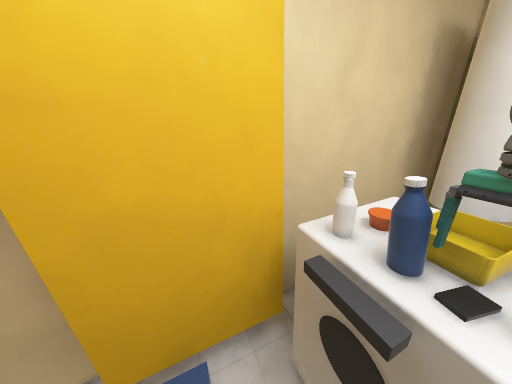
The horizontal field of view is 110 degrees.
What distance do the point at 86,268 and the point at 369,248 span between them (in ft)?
2.95

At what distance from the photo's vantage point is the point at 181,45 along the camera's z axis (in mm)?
513

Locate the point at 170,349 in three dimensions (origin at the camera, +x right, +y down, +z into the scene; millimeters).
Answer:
(-390, 718, 824)

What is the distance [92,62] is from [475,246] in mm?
1165

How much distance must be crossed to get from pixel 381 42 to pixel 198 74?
45.72 inches

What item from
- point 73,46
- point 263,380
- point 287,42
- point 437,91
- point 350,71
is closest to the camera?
point 73,46

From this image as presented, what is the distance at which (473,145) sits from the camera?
1101mm

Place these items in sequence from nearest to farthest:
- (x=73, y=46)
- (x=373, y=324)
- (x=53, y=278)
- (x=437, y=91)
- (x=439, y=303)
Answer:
(x=373, y=324), (x=439, y=303), (x=73, y=46), (x=53, y=278), (x=437, y=91)

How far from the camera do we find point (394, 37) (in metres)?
1.08

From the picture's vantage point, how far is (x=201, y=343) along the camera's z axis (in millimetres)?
890

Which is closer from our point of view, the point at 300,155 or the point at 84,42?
the point at 84,42

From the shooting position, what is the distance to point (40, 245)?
0.52m

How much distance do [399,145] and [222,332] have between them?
1.76 m

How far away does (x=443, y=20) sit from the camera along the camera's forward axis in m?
1.20

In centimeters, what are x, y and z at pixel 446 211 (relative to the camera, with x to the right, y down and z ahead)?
(39.6, 4.1, 37.6)

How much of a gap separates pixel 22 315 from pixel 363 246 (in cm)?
136.0

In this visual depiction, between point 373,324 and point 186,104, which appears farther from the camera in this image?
point 186,104

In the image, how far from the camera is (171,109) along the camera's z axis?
550 millimetres

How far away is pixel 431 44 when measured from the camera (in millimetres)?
1224

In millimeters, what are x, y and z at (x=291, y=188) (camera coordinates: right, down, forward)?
(219, -22, 1115)

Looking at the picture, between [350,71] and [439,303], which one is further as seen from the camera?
[350,71]

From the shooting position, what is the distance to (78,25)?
426mm

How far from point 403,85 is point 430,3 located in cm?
45.7
